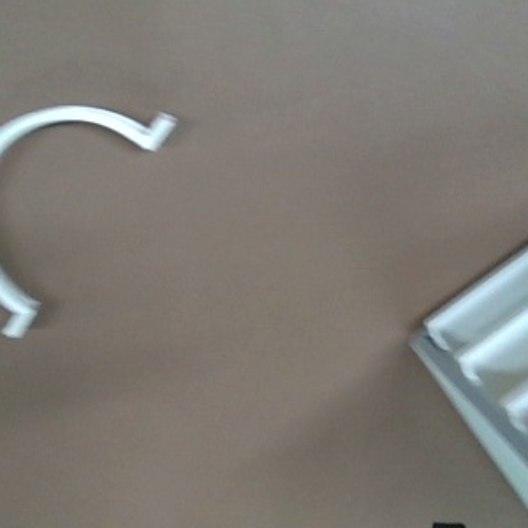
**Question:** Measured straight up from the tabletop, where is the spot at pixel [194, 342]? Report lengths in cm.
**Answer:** about 0.0 centimeters

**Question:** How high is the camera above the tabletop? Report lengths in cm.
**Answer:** about 51.5 centimeters

